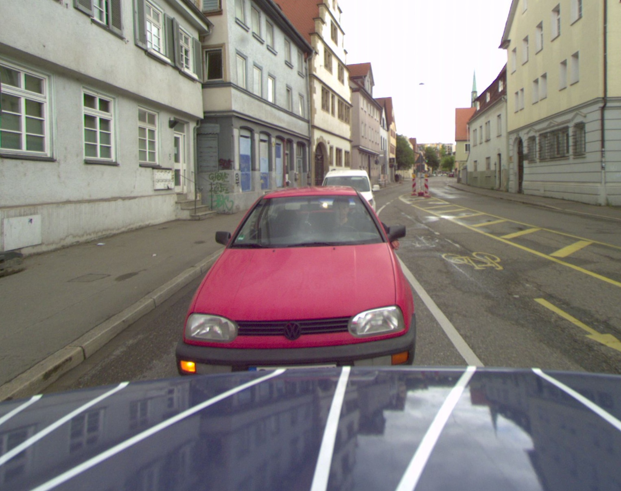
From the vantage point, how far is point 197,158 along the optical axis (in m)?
14.6

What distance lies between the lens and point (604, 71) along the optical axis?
43.1 ft

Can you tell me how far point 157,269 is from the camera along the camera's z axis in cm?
690

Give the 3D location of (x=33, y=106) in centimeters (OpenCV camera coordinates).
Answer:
(-513, -263, 715)

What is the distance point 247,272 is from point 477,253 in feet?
18.9

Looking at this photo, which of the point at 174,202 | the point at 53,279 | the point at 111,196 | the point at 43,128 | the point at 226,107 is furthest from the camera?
the point at 226,107

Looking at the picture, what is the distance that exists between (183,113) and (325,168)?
15.9 metres

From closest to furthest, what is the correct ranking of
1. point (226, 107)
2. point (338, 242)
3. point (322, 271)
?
point (322, 271) < point (338, 242) < point (226, 107)

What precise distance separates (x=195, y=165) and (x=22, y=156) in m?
6.68

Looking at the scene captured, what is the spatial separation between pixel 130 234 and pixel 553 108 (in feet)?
66.1

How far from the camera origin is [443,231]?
10.4 m

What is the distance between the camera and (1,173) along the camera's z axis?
6614mm

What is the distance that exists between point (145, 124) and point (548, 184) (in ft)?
65.2

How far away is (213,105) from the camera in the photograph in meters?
13.9

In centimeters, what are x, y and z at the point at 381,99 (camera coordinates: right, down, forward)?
(1040, -2098, 5005)

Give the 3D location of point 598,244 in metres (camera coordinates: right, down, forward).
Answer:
(6.57, -0.01, 7.90)

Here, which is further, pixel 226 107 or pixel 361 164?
pixel 361 164

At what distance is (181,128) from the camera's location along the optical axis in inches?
518

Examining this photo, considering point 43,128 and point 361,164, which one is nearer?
point 43,128

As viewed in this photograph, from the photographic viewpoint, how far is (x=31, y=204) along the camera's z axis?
727 cm

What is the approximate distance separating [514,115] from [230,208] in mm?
20628

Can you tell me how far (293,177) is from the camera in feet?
68.5

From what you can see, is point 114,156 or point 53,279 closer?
point 53,279
